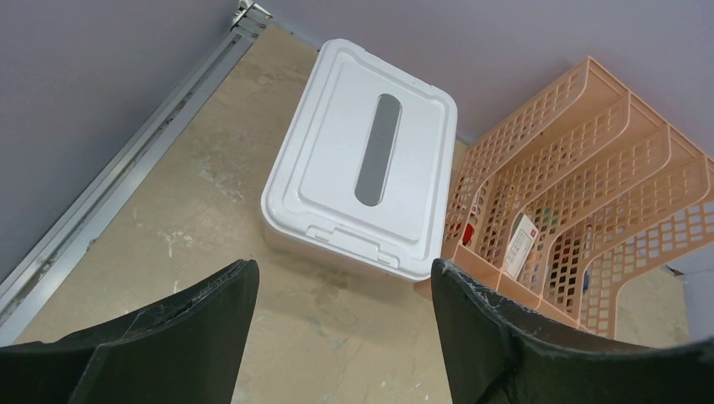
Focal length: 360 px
Q1. Say the depth of the spot at pixel (284, 108). Give it in metres.
A1. 0.595

Q2. Please identify which of the spot at pixel (2, 259) and the spot at pixel (132, 129) is nearest the camera.
A2. spot at pixel (2, 259)

Q3. From this vantage point, how far off is the spot at pixel (399, 268), in metres?
A3. 0.399

Q4. I want to know how far the spot at pixel (24, 325) is from the camera. Give it in metres.
A4. 0.376

